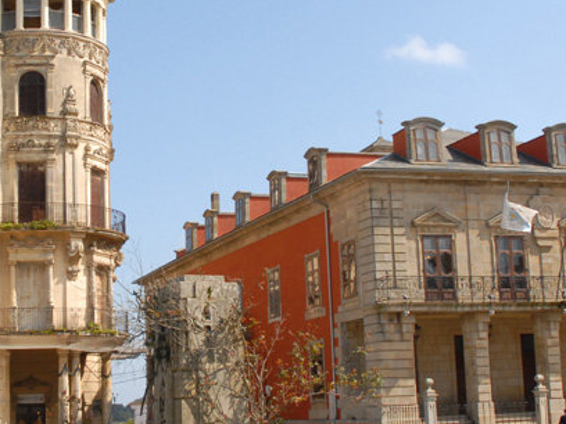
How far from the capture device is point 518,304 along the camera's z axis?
141 ft

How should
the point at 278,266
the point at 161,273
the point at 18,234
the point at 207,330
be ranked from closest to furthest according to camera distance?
1. the point at 207,330
2. the point at 18,234
3. the point at 278,266
4. the point at 161,273

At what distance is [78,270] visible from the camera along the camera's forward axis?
41.4 m

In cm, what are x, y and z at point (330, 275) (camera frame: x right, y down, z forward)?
(193, 262, 4492)

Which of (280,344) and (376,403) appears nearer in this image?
(376,403)

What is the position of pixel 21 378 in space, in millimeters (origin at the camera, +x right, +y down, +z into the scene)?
(-10367, 6655, 41523)

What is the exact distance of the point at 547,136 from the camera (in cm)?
4670

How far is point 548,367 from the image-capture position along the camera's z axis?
143 ft

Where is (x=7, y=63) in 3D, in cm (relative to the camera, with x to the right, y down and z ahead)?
(-1100, -599, 4191)

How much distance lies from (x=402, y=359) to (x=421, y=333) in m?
3.04

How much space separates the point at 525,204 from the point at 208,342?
31.4 m

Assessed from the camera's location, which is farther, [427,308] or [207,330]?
[427,308]

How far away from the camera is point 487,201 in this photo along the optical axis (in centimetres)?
4414

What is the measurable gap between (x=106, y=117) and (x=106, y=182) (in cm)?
286

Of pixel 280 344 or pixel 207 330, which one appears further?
pixel 280 344

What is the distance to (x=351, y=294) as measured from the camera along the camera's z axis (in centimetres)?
4327

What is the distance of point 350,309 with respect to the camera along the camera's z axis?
141ft

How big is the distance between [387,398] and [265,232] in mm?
13009

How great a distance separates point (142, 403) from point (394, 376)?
2532 centimetres

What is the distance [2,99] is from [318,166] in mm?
13520

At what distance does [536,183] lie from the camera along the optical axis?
148ft

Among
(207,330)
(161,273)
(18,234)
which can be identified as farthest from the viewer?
(161,273)

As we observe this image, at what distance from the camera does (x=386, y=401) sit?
40526mm
